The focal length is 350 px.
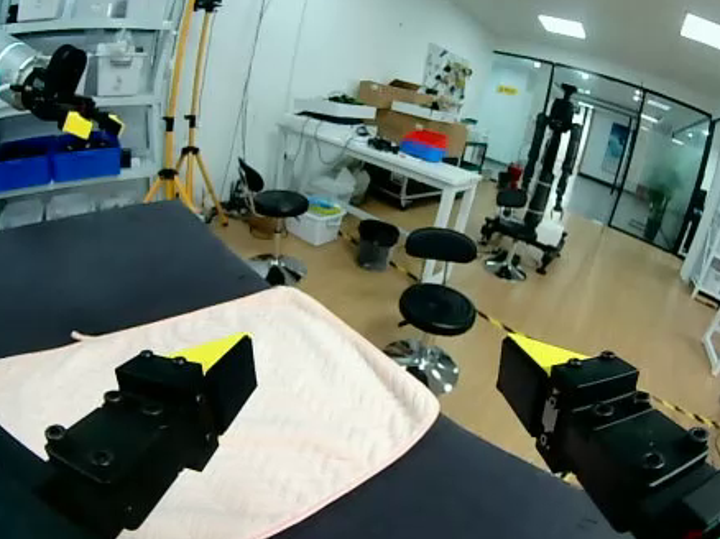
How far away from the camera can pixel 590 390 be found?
0.213 ft

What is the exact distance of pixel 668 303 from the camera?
2237 millimetres

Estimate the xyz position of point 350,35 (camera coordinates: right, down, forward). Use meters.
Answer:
(-0.102, -1.906, 2.373)

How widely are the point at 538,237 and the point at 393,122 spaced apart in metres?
1.490

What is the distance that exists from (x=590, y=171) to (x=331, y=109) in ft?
11.246

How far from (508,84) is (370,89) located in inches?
98.77

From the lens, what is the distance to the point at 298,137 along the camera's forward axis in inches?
97.78

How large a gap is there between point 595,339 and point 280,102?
2721mm

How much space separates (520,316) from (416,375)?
3.058 ft

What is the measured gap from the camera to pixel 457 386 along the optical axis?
4.590 feet

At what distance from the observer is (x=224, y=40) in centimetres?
176.0

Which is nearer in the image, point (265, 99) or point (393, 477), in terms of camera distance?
point (393, 477)

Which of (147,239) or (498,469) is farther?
(147,239)

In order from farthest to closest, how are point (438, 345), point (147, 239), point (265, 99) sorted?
point (265, 99) > point (438, 345) > point (147, 239)

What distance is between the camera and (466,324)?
1.226m

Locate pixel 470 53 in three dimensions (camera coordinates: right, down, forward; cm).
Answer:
(137.8, -267.7, 355.6)

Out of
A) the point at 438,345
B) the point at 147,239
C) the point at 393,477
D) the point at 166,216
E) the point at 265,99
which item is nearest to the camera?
the point at 393,477

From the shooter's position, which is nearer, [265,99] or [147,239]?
[147,239]

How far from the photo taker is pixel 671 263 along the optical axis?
316.5cm

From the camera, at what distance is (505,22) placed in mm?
2951

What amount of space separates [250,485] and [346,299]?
4.990ft

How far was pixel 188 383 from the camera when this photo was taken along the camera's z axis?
70 mm

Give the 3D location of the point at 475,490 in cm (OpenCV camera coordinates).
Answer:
(12.0, 24.9, 31.1)
